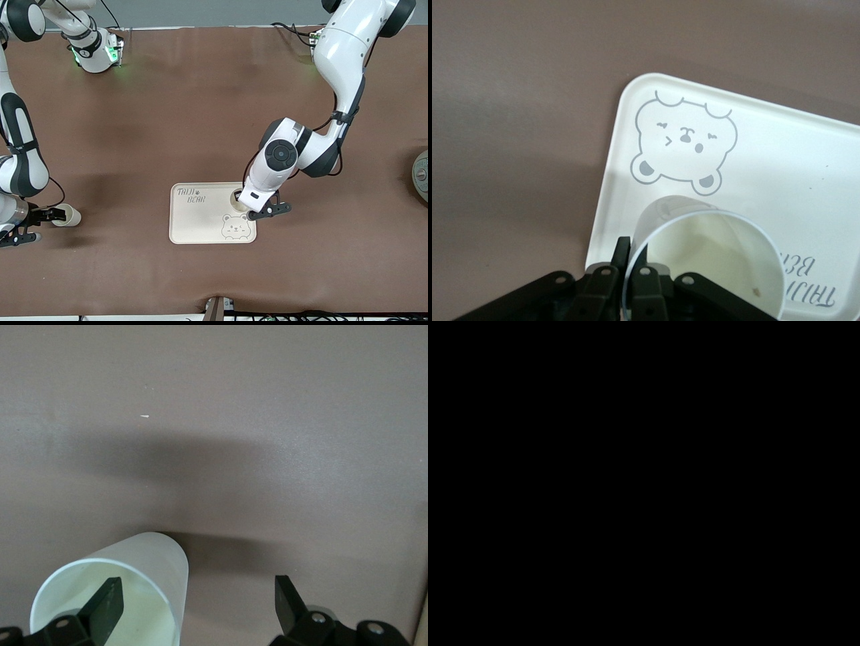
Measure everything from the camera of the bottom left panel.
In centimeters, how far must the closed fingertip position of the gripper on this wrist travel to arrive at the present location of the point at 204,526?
4.5

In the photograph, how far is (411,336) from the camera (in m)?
0.172

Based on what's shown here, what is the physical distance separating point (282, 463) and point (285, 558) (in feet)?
0.234

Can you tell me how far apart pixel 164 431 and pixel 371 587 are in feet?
0.635

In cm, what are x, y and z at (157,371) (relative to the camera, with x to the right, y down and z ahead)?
(-4.2, -8.4, 18.8)

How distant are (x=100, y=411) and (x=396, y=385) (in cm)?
21.3

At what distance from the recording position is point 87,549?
0.679ft

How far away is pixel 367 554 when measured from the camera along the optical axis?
0.189 m

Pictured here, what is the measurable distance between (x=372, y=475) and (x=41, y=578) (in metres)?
0.273

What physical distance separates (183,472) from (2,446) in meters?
0.147

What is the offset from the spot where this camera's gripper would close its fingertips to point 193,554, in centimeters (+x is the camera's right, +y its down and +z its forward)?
(-0.6, -0.7, 3.6)

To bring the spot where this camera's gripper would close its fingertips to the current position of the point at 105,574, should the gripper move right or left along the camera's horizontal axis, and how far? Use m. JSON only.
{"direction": "left", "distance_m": 0.067}

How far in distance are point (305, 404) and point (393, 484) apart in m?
0.085

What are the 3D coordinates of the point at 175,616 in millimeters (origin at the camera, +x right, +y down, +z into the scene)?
(-19, 61, 122)

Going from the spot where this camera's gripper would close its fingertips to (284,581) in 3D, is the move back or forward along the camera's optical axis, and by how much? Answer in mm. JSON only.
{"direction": "back", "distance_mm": 27}

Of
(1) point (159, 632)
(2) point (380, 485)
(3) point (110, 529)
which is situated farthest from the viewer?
(3) point (110, 529)

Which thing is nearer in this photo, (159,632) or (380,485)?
(159,632)

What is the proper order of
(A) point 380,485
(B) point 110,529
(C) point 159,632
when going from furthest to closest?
(B) point 110,529 → (A) point 380,485 → (C) point 159,632

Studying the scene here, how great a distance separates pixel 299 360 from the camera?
0.179 metres

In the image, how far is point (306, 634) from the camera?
0.093 metres

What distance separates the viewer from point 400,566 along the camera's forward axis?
188 mm

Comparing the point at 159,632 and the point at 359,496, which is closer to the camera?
the point at 159,632

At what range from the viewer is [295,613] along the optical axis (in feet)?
0.369

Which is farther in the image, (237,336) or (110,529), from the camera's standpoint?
(110,529)

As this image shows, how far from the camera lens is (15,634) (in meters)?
0.097

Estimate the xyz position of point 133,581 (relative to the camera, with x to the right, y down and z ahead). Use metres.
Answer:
(-0.065, 0.075, 0.204)

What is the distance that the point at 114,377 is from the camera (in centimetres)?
19.1
